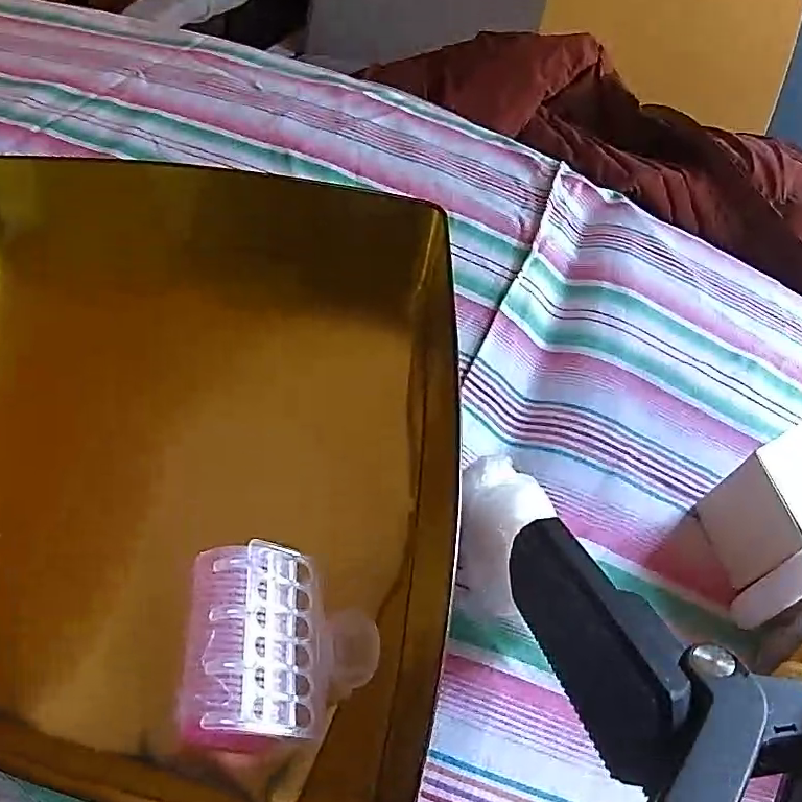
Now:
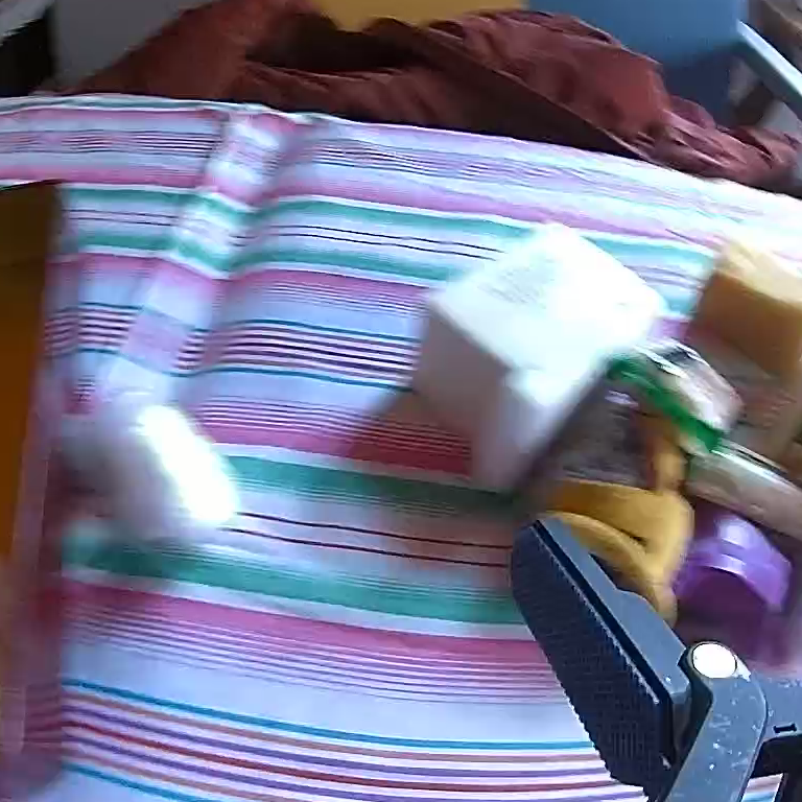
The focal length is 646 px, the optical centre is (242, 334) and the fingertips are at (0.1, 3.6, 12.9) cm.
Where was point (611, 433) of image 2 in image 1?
out of view
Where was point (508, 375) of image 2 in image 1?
out of view
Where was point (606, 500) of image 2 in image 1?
out of view
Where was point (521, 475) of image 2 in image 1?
[769, 620]
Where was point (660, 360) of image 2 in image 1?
out of view
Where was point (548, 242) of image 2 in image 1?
out of view
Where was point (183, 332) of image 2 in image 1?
[513, 397]
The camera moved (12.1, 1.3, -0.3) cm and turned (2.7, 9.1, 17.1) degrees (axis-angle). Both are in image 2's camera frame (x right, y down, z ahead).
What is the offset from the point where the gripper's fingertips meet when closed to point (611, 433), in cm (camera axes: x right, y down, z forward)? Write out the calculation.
In image 1: out of view, so can't triangulate
Depth ~ 19.6 cm
Right of the camera ~ 12.8 cm
Down from the camera ~ 3.5 cm
From the fingertips = (right, down, depth) - fingertips = (12.8, 3.5, 19.6) - (0.1, 3.6, 12.9) = (12.7, -0.1, 6.7) cm
Is that point where the fingertips would close? no
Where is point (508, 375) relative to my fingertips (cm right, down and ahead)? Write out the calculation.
In image 1: out of view, so can't triangulate
Depth ~ 21.6 cm
Right of the camera ~ 9.5 cm
Down from the camera ~ 1.5 cm
From the fingertips = (right, down, depth) - fingertips = (9.5, 1.5, 21.6) - (0.1, 3.6, 12.9) = (9.4, -2.1, 8.7) cm
Is that point where the fingertips would close? no
